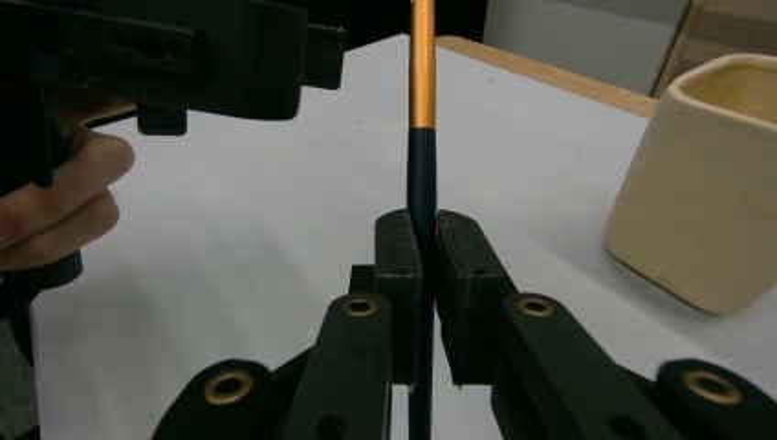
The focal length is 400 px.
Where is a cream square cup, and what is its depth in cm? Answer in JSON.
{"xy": [691, 222], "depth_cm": 19.5}
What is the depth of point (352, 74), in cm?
49.6
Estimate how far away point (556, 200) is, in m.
0.294
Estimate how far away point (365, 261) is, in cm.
25.9
